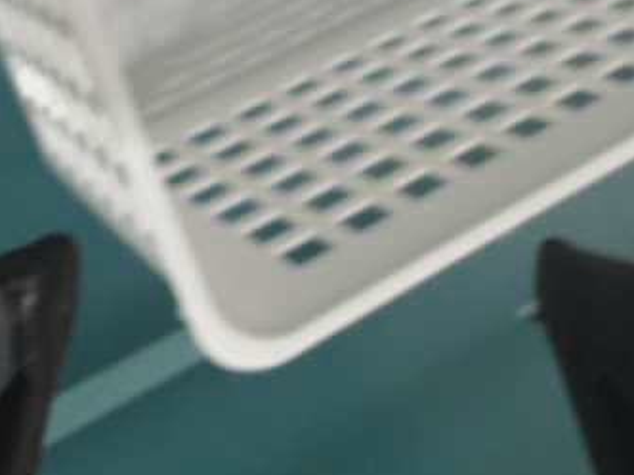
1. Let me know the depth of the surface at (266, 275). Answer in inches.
Approx. 10 inches.
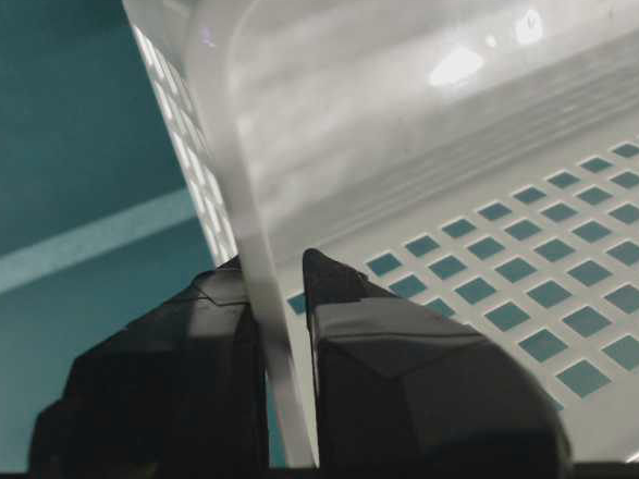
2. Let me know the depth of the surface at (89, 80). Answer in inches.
Approx. 9 inches.
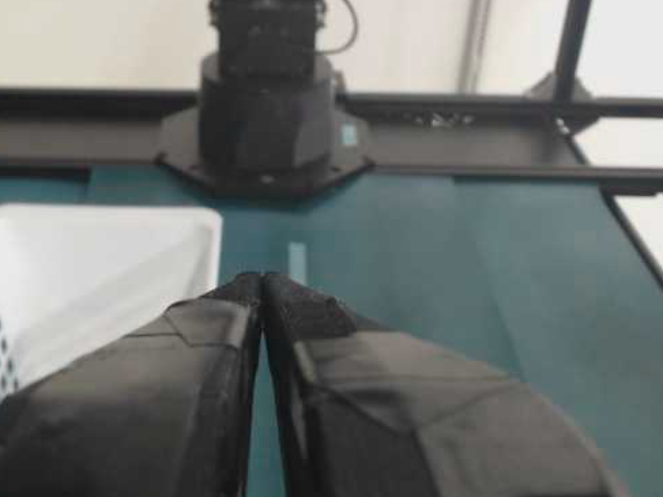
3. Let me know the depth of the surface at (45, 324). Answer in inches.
Approx. 20 inches.
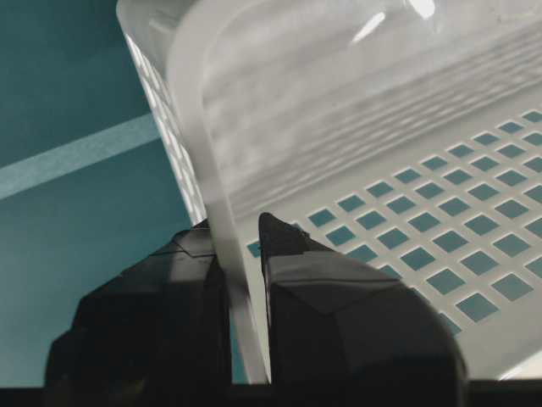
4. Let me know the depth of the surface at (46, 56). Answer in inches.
Approx. 8 inches.
